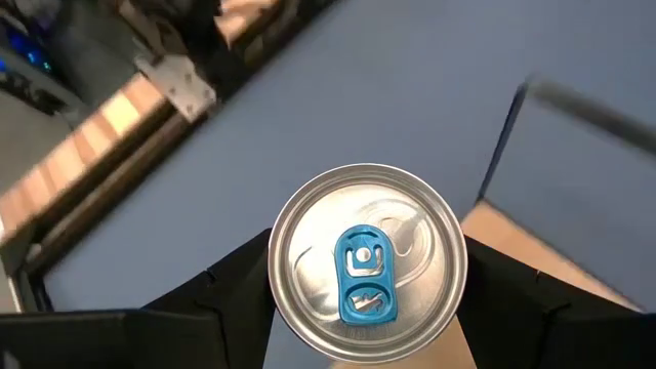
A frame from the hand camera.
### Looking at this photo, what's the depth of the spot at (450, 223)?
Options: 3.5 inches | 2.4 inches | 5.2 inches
3.5 inches

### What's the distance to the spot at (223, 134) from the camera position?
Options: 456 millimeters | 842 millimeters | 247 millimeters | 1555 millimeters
456 millimeters

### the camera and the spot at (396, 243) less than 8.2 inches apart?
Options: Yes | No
Yes

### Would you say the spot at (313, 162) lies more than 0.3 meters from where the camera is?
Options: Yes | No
Yes

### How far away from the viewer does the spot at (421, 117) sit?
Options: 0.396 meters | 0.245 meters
0.396 meters

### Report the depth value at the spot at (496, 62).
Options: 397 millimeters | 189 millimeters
397 millimeters

